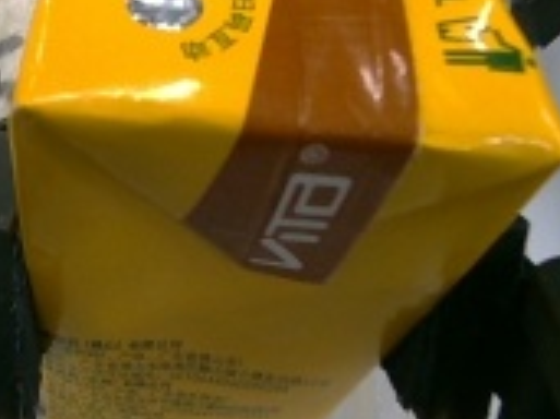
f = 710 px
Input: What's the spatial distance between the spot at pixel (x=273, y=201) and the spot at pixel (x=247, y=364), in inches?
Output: 1.2 inches
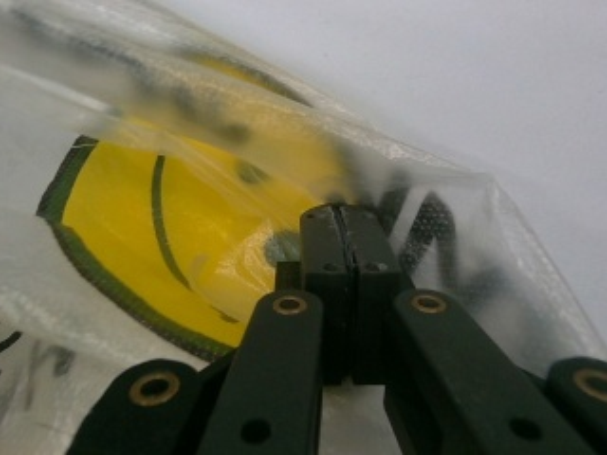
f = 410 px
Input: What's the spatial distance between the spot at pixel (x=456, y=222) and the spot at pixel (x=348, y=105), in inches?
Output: 1.9 inches
